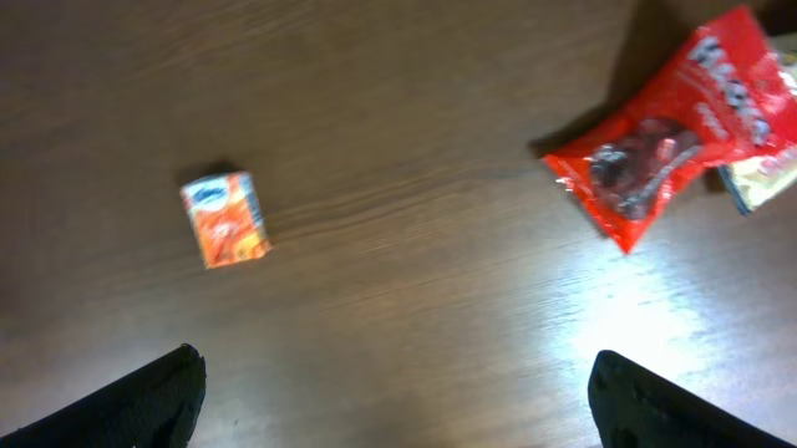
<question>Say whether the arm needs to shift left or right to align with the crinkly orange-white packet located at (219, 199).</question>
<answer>left</answer>
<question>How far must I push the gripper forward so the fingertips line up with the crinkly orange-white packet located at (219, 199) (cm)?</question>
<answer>24.6 centimetres</answer>
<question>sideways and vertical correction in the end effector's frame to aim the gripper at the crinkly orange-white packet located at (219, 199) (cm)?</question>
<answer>left: 15.0 centimetres and down: 5.3 centimetres</answer>
